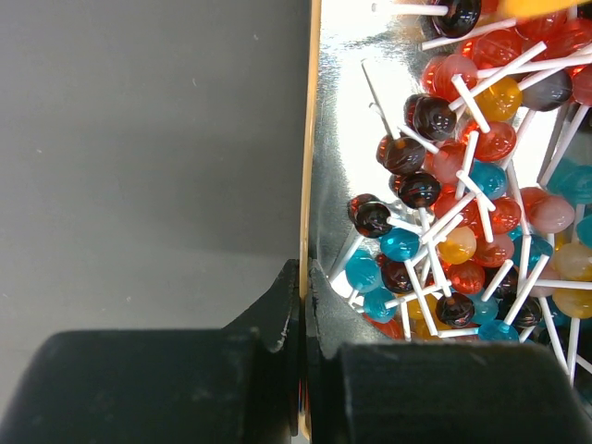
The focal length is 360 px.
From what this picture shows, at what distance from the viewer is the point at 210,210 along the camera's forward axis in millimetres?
154

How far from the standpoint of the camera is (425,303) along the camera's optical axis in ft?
0.455

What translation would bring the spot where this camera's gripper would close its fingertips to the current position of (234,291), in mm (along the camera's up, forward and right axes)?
(-13, 19, -32)

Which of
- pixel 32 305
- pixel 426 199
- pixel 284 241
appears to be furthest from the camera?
pixel 32 305

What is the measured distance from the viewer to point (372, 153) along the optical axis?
13.5 centimetres

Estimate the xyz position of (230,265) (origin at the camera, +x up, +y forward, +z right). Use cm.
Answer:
(-1.9, 16.3, -3.2)

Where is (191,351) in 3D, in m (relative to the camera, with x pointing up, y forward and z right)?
(-0.012, 0.033, -0.010)

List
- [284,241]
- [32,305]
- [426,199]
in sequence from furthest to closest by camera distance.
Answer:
1. [32,305]
2. [284,241]
3. [426,199]

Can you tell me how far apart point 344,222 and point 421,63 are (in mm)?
64

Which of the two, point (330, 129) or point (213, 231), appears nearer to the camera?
point (330, 129)

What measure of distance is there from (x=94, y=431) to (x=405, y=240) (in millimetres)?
120

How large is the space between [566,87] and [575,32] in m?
0.016

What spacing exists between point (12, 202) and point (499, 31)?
0.666 ft

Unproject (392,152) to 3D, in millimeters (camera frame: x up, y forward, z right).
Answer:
(25, 128, 33)

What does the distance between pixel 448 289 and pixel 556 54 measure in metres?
0.086

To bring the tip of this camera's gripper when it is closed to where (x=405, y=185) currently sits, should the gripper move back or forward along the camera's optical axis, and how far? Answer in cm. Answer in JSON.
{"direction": "back", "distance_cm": 1.9}

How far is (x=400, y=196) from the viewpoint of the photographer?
0.434 feet

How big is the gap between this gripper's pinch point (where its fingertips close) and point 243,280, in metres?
0.033

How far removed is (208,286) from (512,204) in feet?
0.429

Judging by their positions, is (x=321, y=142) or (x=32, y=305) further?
(x=32, y=305)

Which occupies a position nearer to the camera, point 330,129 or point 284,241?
point 330,129

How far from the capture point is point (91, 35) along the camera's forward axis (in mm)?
132

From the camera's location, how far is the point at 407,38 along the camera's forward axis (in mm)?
119

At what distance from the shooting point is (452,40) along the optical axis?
0.379 ft

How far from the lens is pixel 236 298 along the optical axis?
170 mm

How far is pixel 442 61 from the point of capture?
117 mm

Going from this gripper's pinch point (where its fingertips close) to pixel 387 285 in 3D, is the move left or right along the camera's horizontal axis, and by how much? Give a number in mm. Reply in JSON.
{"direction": "right", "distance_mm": 33}
